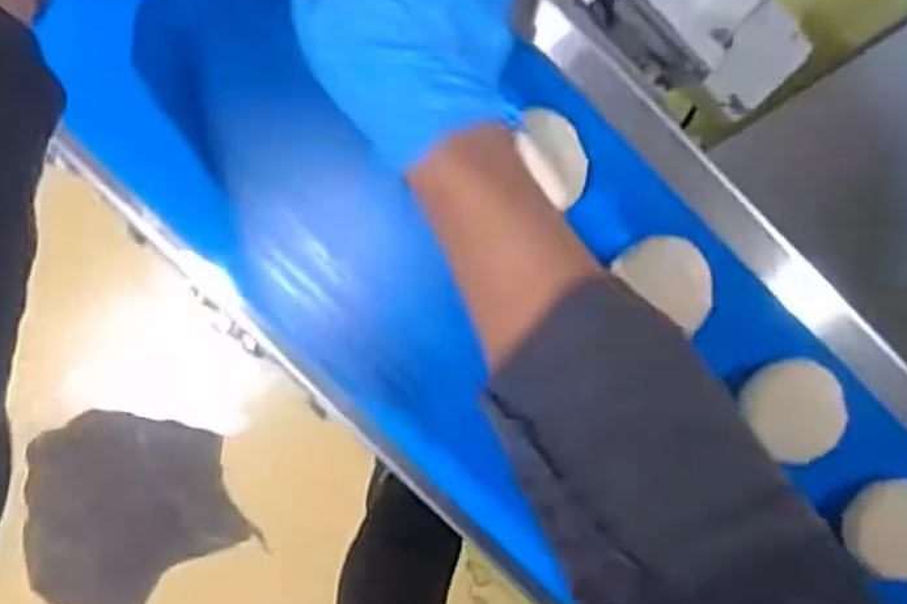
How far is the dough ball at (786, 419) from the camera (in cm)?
50.2
